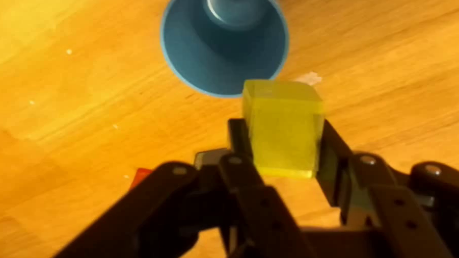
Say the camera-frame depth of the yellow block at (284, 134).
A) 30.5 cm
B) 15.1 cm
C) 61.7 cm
B)
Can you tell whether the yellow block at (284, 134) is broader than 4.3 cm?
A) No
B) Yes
A)
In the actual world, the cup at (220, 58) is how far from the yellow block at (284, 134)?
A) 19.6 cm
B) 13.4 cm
B)
